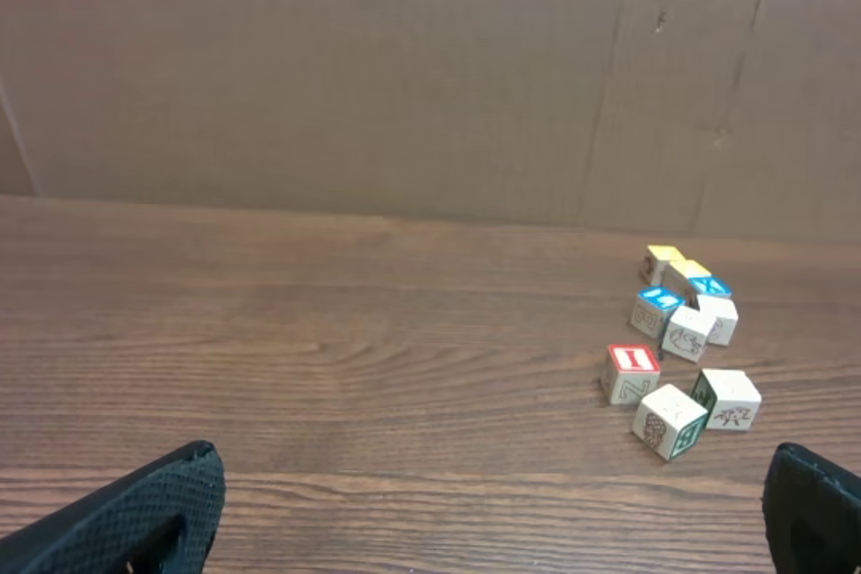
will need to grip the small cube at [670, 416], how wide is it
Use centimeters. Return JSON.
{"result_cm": 4.4}
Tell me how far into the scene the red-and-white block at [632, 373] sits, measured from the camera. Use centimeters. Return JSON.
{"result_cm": 34.8}
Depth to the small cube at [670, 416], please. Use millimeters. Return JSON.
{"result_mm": 314}
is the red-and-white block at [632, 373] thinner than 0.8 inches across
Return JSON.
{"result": false}
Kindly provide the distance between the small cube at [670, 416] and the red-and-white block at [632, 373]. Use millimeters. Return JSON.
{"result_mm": 42}
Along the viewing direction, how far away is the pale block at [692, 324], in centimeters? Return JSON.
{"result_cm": 40.5}
